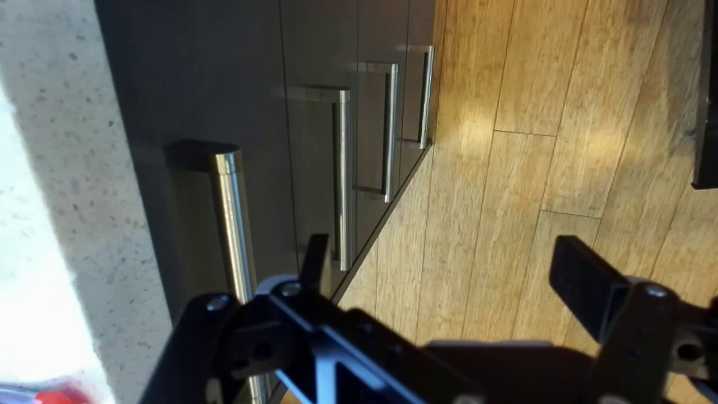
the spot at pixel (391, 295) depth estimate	50.1in
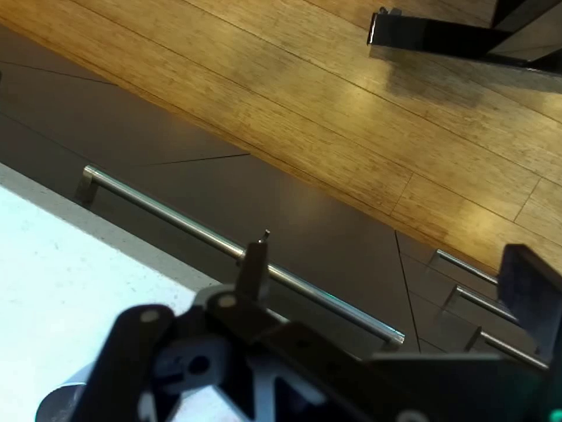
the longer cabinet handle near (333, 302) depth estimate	14.9in
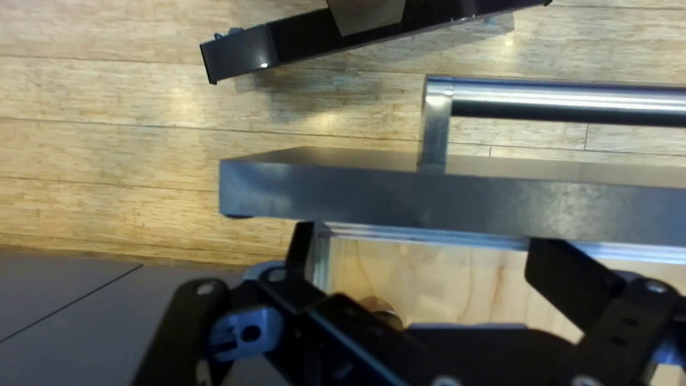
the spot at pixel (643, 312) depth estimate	3.8in
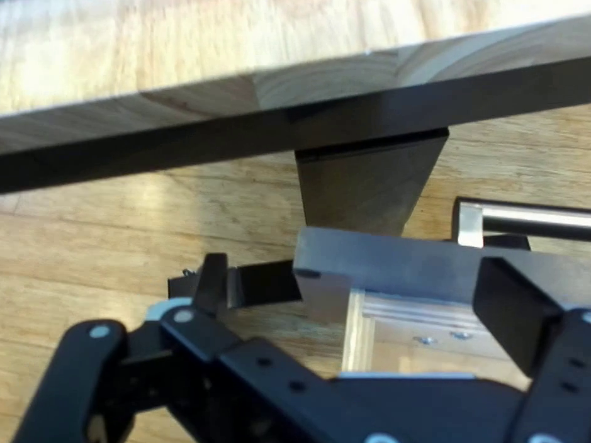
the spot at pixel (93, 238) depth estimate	38.8in
